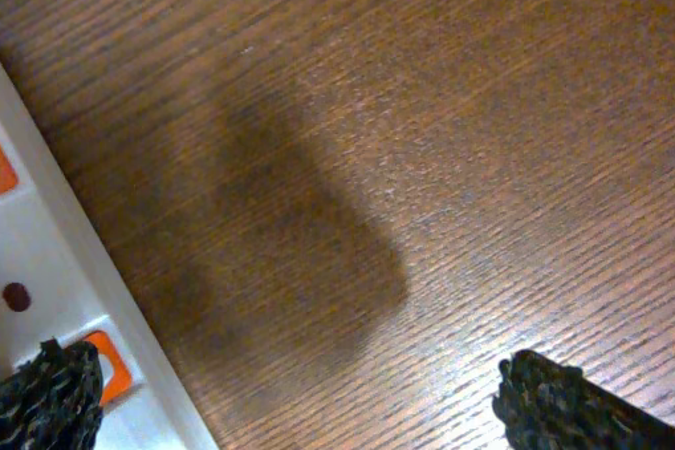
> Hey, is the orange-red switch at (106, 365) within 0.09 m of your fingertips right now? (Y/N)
Y
